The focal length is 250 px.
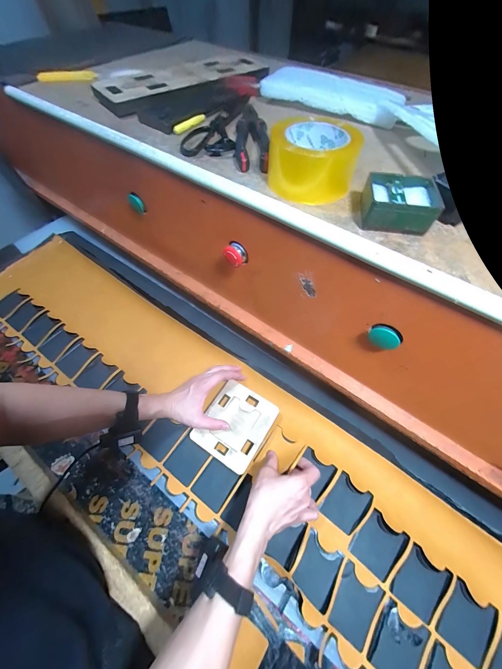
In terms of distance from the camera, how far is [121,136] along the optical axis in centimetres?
41.3

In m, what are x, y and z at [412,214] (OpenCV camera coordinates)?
(0.179, -0.133, 0.283)

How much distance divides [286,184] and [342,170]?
2.78 inches

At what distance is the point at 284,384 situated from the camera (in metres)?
0.561

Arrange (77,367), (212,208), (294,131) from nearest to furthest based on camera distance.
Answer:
(294,131) → (212,208) → (77,367)

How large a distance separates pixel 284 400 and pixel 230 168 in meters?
0.441

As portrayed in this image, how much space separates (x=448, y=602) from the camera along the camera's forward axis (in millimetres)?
395

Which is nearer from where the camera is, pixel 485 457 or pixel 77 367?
pixel 485 457

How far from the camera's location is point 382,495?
0.461 metres

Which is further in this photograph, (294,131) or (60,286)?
(60,286)

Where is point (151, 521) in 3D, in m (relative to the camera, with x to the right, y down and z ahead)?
(-0.185, 0.346, 0.472)

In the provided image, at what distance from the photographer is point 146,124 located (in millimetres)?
448

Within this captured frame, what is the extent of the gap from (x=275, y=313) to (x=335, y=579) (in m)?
0.455

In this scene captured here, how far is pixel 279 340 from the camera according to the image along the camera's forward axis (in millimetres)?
525

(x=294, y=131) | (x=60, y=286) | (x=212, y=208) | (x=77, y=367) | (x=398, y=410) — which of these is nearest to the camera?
(x=294, y=131)

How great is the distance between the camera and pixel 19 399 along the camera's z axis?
0.342 meters

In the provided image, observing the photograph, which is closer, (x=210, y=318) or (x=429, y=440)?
(x=429, y=440)

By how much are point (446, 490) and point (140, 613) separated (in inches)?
21.54

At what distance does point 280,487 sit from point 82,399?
0.340 m

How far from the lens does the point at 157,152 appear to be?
0.387 meters

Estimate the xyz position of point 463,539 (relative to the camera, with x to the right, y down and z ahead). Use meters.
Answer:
(0.353, 0.340, 0.423)

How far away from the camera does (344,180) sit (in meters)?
0.336

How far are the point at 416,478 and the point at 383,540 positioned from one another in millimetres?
122
